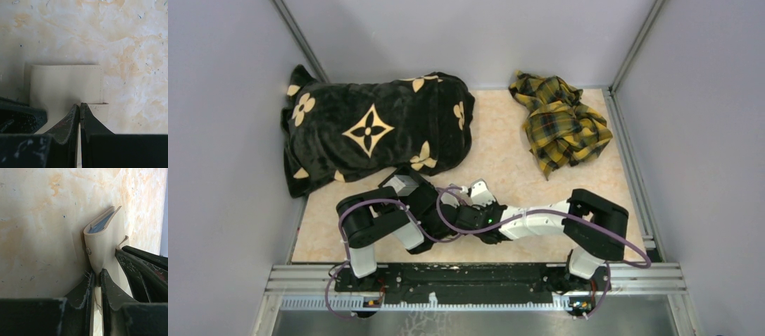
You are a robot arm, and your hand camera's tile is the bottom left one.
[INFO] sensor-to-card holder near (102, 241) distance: 4.9 inches
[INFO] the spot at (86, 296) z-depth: 3.2 inches
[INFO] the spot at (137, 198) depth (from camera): 9.8 inches
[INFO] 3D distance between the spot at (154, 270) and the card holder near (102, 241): 1.9 inches
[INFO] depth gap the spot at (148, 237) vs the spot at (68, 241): 9.4 inches
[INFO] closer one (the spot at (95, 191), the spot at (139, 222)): the spot at (95, 191)
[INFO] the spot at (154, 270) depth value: 4.6 inches
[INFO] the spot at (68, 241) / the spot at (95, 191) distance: 2.3 inches
